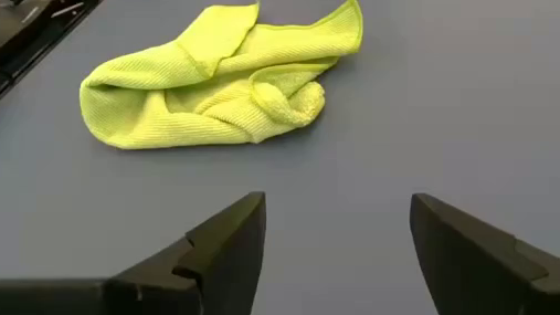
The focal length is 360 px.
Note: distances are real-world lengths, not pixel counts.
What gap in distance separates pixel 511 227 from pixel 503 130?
7.3 cm

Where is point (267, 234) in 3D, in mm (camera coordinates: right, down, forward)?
(-6, 43, 201)

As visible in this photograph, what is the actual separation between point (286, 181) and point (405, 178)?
7.3 cm

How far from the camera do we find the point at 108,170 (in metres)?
0.279

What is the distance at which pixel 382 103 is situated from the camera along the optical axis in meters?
0.259

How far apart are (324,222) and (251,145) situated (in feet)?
0.299

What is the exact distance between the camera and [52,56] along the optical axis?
1.558 feet

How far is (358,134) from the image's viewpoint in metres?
0.243

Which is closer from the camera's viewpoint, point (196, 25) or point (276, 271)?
point (276, 271)

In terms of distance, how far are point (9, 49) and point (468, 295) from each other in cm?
53.8

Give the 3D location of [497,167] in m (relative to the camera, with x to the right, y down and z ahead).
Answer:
(0.124, 0.006, 0.194)

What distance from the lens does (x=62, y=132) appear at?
0.339 meters

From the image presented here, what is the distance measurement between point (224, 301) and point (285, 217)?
0.451ft

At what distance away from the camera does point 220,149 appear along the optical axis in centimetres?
26.8

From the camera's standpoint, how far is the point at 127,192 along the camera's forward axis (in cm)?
25.6

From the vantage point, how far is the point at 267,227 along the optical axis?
205 mm

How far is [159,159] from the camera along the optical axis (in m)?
0.275

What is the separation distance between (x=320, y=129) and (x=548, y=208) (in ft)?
0.469

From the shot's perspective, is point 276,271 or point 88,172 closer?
point 276,271

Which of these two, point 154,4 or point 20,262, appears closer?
point 20,262

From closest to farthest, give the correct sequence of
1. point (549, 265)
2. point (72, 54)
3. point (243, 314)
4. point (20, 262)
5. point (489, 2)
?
point (549, 265)
point (243, 314)
point (20, 262)
point (489, 2)
point (72, 54)

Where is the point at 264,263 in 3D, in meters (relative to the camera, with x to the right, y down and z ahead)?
(-0.008, 0.055, 0.188)

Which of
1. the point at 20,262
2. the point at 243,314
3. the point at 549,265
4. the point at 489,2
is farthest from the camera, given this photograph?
the point at 489,2
